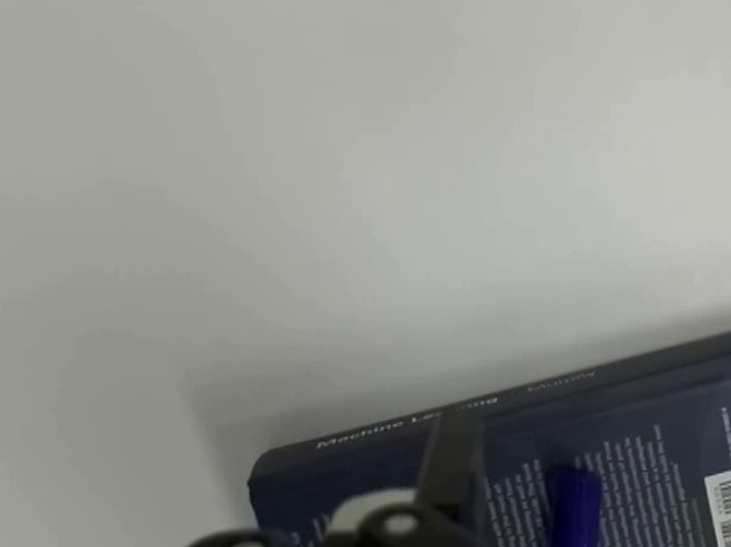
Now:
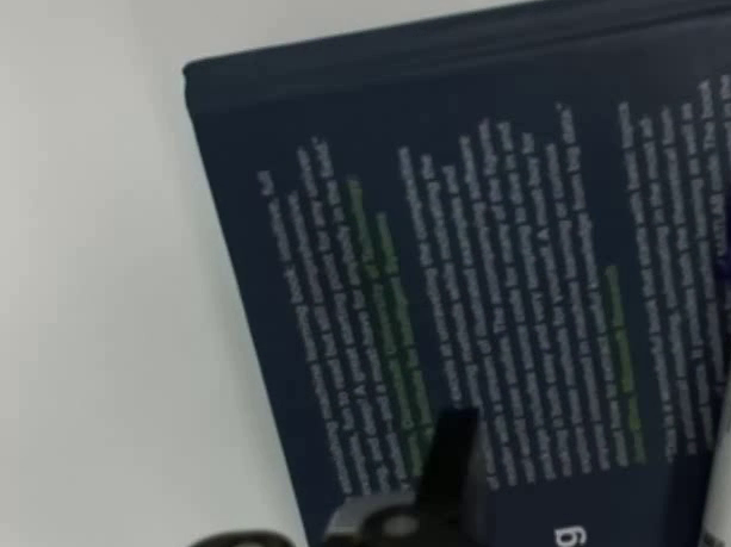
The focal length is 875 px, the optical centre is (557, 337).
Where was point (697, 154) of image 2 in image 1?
[525, 499]
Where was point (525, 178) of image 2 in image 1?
hidden
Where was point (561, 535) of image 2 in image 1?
out of view
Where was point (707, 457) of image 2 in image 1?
out of view
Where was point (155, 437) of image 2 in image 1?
out of view
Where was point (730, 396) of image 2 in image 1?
out of view
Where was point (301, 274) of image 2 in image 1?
out of view
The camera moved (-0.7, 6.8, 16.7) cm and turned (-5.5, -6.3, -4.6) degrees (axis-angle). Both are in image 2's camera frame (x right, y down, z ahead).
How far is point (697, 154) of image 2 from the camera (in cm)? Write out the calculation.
Same point in image 1: (525, 499)
Lens distortion: small
Corrected for the turn = (525, 499) rotated by (5.5, 6.3, 4.6) degrees = (612, 414)
Shift in y = 414 - 154 = 260 px
Pixels from centre = 414 - 337 = 77 px
Depth = (focal length * move down - pixels from centre * move ahead) / shift = (875 * 6.8 - 77 * 16.7) / 260 = (5950 - 1285.9) / 260 = 4664.1 / 260 = 17.9 cm
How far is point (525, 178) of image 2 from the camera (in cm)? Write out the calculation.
Same point in image 1: hidden, so can't triangulate
Estimated depth ≈ 18.0 cm
